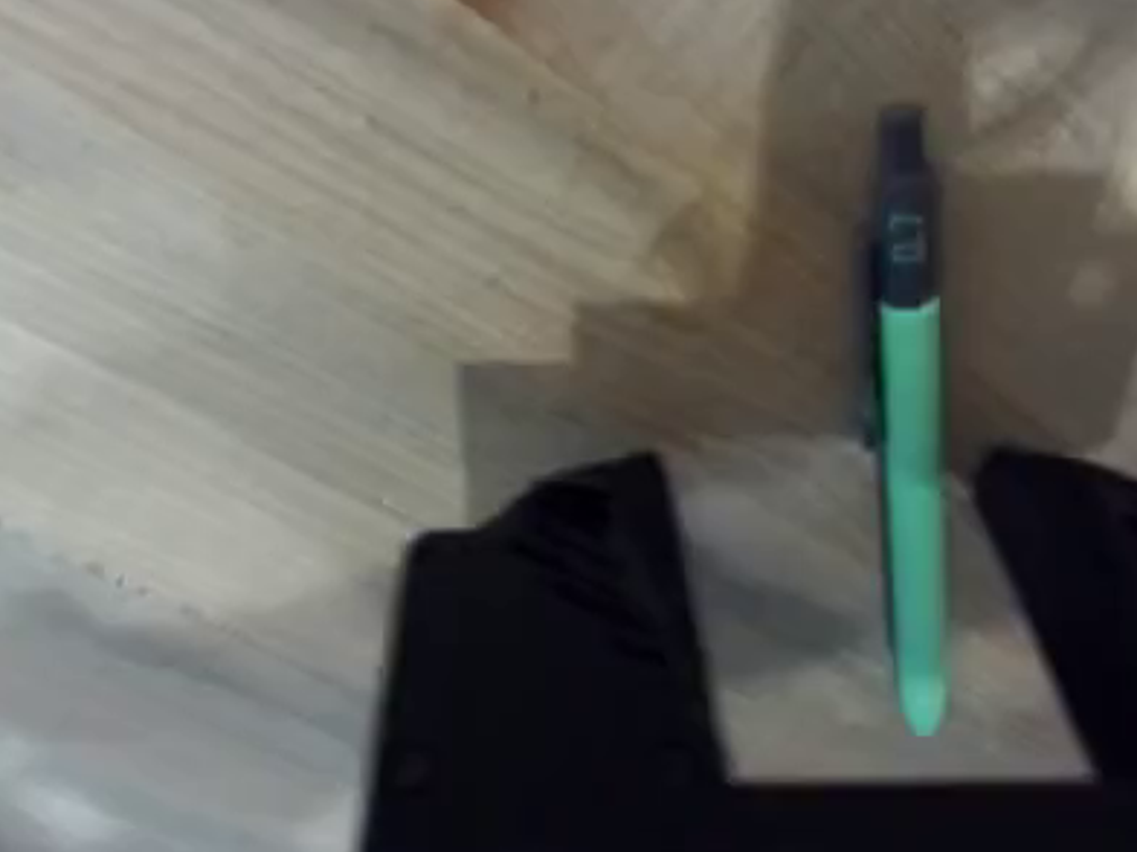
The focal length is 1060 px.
Tell me how far into the scene the green pen sits, measured from the camera. Use mm.
Answer:
The camera is separated from the green pen by 197 mm.
Looking at the green pen, how wide is it (mm)?
Answer:
The breadth of the green pen is about 13 mm.
